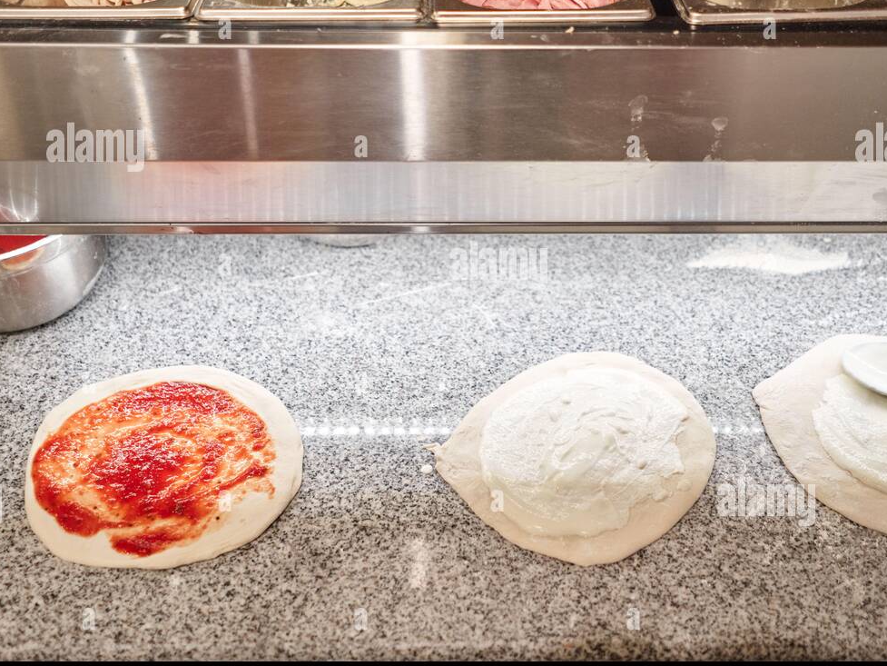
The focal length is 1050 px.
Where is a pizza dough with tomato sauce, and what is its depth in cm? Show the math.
Position in the image: (161, 468)
Edge pixels: (26, 496), (300, 440)
Size in the image = √((300 − 26)² + (496 − 440)²) = 280 px
True size ≈ 23.5 cm
Depth = focal length × true size / size in the image = 1050 × 23.5 / 280 = 88.1 cm
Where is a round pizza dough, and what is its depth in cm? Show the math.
Position in the image: (225, 522)
Edge pixels: (29, 515), (300, 442)
Size in the image = √((300 − 29)² + (515 − 442)²) = 281 px
True size ≈ 22.9 cm
Depth = focal length × true size / size in the image = 1050 × 22.9 / 281 = 85.6 cm
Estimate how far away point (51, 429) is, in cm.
90.1
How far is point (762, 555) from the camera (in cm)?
83.2
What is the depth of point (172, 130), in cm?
82.6
